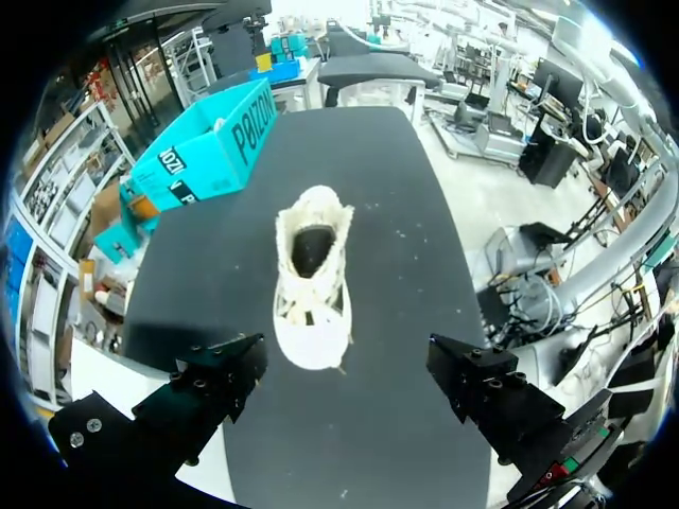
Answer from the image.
1. In a copy of this image mirrored top-to-bottom, is the shoebox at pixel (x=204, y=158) to the left or right of the shoe? Format: JSON
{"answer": "left"}
2. Printed on a clear overhead transparency and flipped over, which side of the shoe would the shoebox show up on, left or right? Format: JSON
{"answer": "right"}
3. Suppose you tipped the photo onto its side so its top edge faced right. Which of the shoe or the shoebox would sit nearer the right edge? Format: JSON
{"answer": "the shoebox"}
4. If a point cloud filter discards everything beyond a cutoff distance, which of the shoe or the shoebox could survive while the other is cut? Format: JSON
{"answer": "the shoe"}
5. Would `dist(the shoebox) > dist(the shoe)` evaluate to true, with dist measured from the camera? Format: JSON
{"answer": "yes"}
